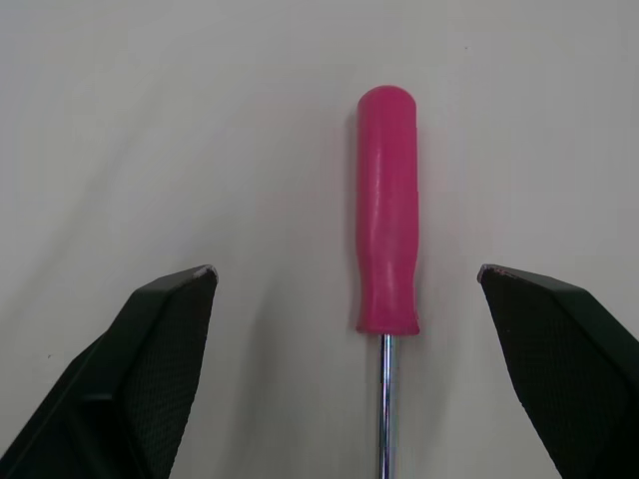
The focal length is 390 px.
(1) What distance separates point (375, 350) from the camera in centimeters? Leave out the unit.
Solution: 12.8
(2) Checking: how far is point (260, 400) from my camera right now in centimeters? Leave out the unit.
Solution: 11.9
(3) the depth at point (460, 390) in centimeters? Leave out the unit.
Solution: 12.4
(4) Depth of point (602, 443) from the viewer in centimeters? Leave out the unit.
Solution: 6.0
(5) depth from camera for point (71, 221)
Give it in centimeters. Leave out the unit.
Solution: 13.1
